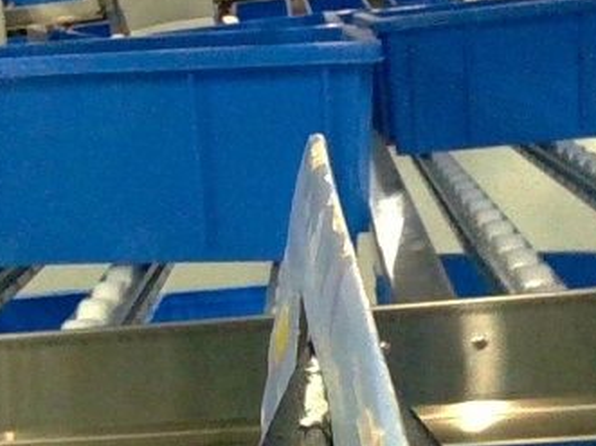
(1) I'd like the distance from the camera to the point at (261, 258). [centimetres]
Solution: ~59.3 cm
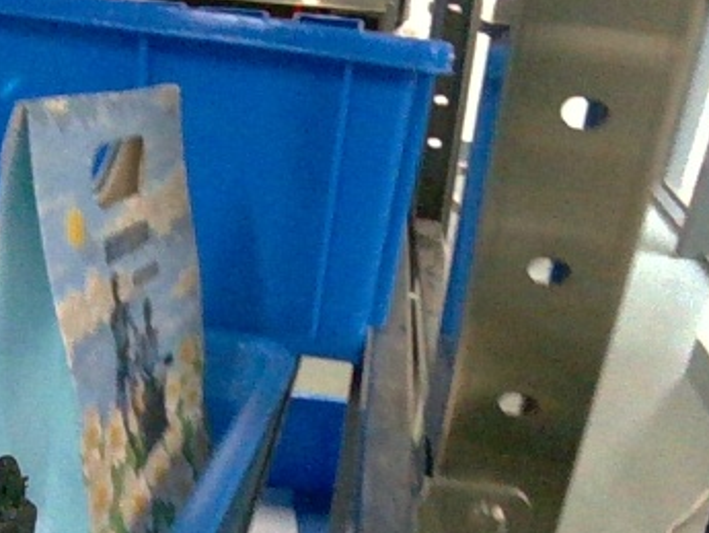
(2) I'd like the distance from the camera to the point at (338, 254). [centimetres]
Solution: ~42.4 cm
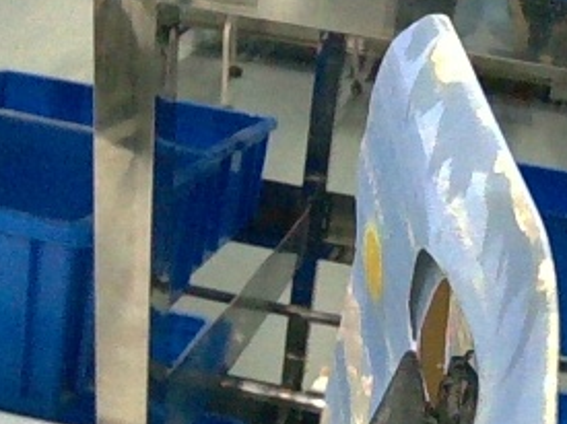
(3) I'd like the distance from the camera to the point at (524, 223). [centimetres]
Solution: ~8.2 cm
